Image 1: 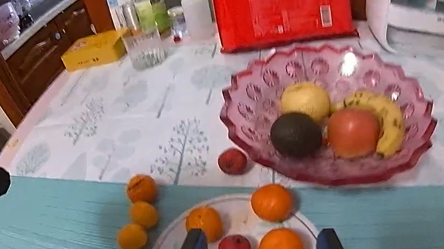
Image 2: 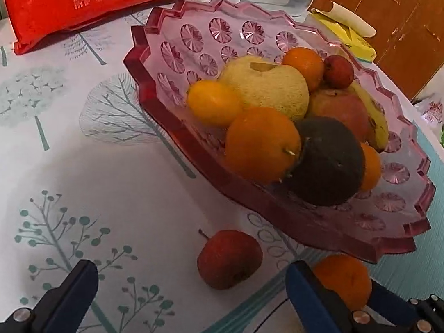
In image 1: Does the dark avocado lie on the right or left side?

Right

